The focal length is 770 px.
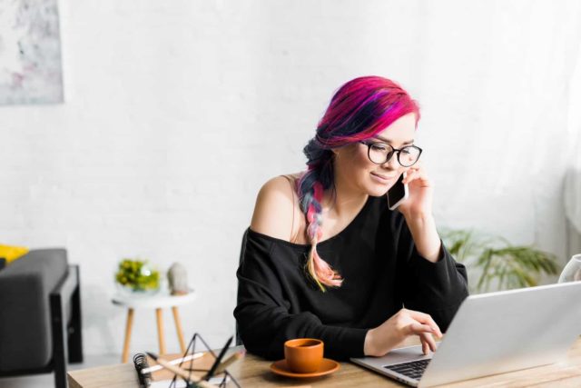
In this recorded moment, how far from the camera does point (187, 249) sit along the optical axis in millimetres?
3840

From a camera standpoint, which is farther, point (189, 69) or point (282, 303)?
point (189, 69)

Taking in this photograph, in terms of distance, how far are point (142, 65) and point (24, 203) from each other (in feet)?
2.88

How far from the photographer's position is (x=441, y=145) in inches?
157

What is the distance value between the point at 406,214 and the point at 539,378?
1.80ft

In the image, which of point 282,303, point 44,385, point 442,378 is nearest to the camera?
point 442,378

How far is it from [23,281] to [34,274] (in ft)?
0.15

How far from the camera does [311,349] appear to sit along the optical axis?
1268 millimetres

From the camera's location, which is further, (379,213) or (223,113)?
(223,113)

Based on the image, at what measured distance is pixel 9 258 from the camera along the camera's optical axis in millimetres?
3391

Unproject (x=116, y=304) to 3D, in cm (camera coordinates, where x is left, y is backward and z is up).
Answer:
(81, -360, -52)

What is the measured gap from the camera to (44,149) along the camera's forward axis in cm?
372

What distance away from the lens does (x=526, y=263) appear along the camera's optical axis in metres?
3.79

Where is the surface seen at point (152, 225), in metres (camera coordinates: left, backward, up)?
(0.68, -3.80, -0.16)

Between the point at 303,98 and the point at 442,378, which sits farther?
the point at 303,98

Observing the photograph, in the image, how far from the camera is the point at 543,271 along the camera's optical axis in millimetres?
3998

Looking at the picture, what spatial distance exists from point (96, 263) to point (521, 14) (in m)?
2.49

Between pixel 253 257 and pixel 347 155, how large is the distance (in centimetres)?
30

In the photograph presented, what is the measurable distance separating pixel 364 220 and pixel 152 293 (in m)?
1.85

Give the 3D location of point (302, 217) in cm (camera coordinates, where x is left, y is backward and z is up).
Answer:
(-3, -175, -5)

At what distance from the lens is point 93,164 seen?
3750 mm

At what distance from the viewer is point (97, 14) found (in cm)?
369

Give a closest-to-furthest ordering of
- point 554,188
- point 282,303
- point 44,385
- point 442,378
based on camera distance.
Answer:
1. point 442,378
2. point 282,303
3. point 44,385
4. point 554,188
